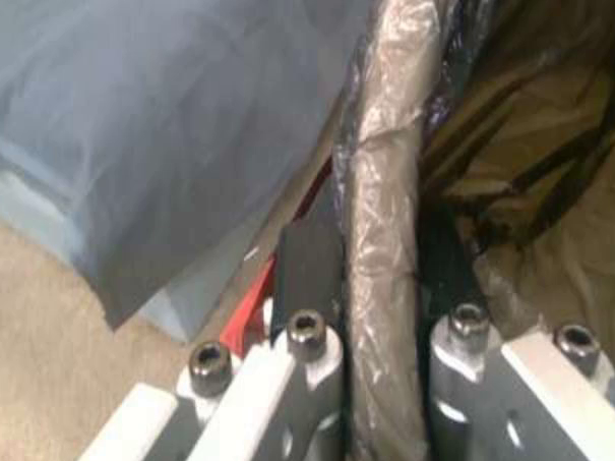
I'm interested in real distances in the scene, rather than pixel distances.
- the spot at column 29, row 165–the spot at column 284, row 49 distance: 24.3 centimetres
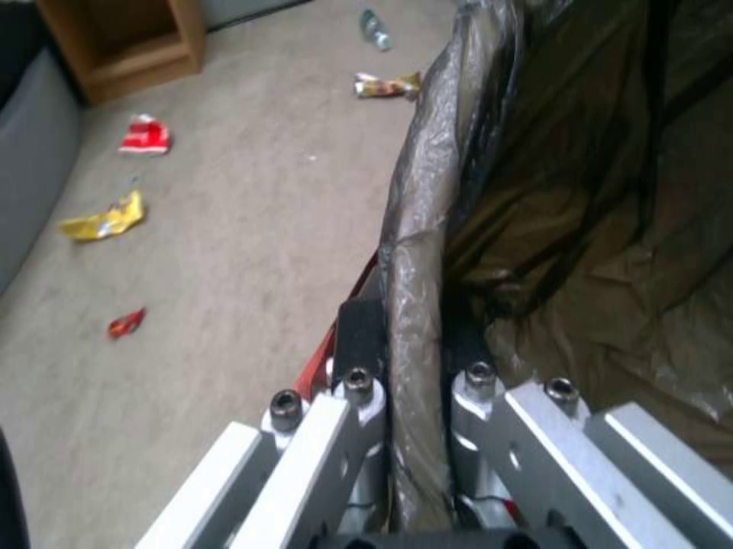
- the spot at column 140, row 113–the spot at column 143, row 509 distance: 103.5 centimetres
